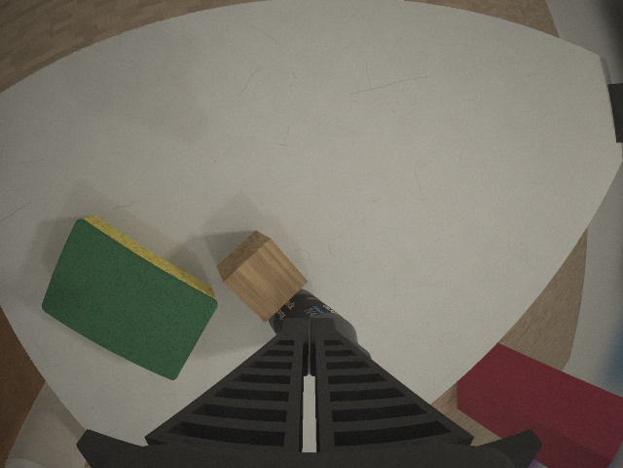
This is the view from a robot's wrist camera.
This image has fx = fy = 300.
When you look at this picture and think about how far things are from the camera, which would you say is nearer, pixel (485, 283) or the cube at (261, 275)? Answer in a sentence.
Checking pixel (485, 283) against the cube at (261, 275), the one with less depth is the cube at (261, 275).

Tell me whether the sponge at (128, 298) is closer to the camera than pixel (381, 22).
Yes

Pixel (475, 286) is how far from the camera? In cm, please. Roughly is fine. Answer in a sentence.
From where the picture was taken, pixel (475, 286) is about 35 cm away.

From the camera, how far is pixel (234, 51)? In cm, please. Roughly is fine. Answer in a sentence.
The camera sees pixel (234, 51) at a depth of 19 cm.

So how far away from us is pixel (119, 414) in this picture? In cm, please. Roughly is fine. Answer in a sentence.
The z-distance from the camera to pixel (119, 414) is 19 cm.

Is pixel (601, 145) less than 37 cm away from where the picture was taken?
No

